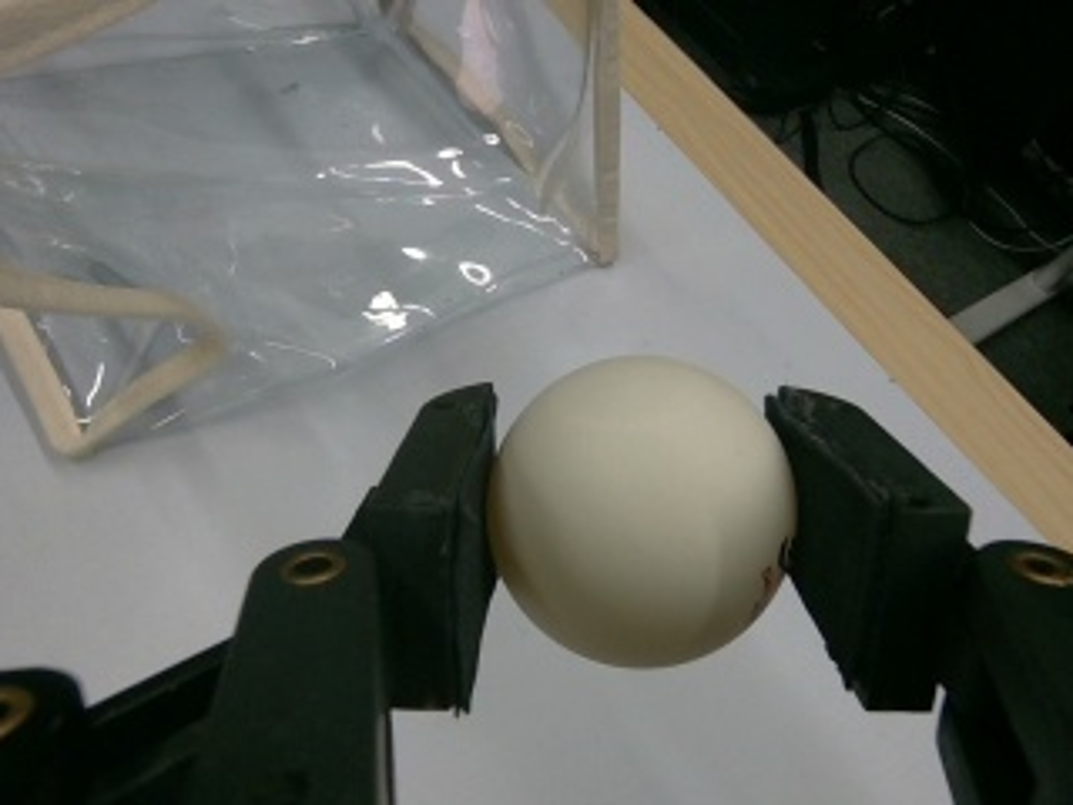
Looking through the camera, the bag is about 33 centimetres away.
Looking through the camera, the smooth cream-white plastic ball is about 8 centimetres away.
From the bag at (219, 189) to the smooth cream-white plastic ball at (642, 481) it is 32 centimetres.
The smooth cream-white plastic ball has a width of 4 centimetres.
